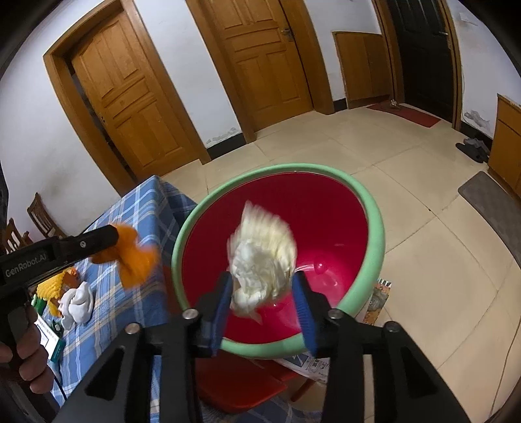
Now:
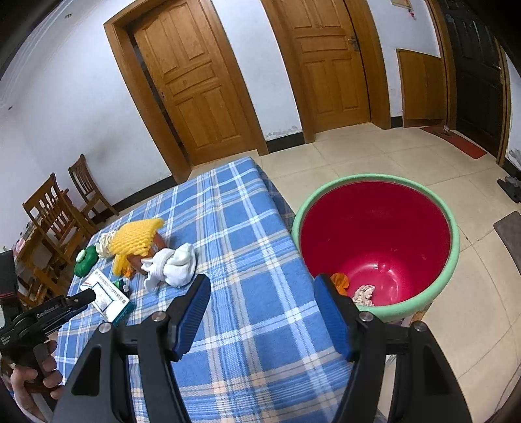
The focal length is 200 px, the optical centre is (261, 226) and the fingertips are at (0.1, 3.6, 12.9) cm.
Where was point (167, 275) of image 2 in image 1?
[71, 314]
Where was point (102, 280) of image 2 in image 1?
[39, 322]
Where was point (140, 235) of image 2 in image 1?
[51, 281]
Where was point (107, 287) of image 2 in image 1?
[44, 328]
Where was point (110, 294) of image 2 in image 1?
[46, 334]
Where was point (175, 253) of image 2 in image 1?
[76, 293]
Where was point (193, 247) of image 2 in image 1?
[90, 284]
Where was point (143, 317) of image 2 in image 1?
[69, 353]
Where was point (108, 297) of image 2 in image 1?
[45, 337]
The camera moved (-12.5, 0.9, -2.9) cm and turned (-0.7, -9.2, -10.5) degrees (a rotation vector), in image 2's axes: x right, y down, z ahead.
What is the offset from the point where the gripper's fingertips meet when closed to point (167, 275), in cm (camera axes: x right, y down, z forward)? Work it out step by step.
Match in image 1: (71, 314)
Lens distortion: too large to triangulate
Depth by eye ≈ 22.1 cm
Right of the camera ≈ -11.5 cm
Down from the camera ≈ 6.0 cm
From the fingertips = (right, down, depth) − fingertips = (-11.5, 6.0, 22.1) − (0.1, 3.6, 12.9) = (-11.6, 2.4, 9.2) cm
Between the fingers? no
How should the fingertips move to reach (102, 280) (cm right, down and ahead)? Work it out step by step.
Match in image 1: (39, 322)
Lens distortion: too large to triangulate
Depth by eye ≈ 22.5 cm
Right of the camera ≈ -24.3 cm
Down from the camera ≈ 8.3 cm
From the fingertips = (right, down, depth) − fingertips = (-24.3, 8.3, 22.5) − (0.1, 3.6, 12.9) = (-24.4, 4.7, 9.6) cm
Between the fingers? no
